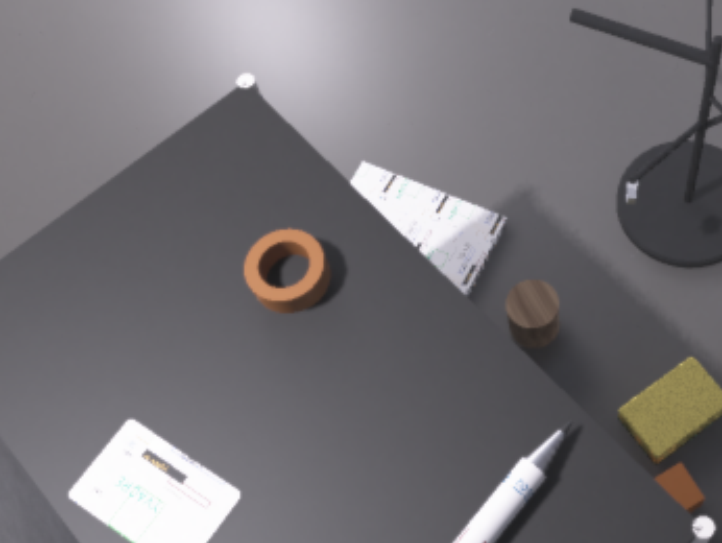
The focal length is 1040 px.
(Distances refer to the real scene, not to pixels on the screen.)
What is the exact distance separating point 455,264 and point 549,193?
0.136 meters

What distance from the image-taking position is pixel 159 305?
2.224 feet

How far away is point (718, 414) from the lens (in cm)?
96.8

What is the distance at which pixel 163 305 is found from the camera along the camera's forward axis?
2.222 ft

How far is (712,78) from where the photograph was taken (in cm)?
87.8

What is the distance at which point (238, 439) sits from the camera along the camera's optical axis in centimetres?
62.9

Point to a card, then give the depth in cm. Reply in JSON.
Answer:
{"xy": [155, 496], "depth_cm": 62.3}

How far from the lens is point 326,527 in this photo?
0.596 m

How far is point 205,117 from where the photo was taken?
0.735 meters

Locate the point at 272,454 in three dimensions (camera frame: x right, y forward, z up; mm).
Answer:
(-50, 621, -106)

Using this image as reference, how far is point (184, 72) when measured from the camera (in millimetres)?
1293

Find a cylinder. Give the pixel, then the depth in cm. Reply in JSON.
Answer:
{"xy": [533, 314], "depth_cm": 101.4}

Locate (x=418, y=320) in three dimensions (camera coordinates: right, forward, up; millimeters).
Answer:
(36, 640, -30)
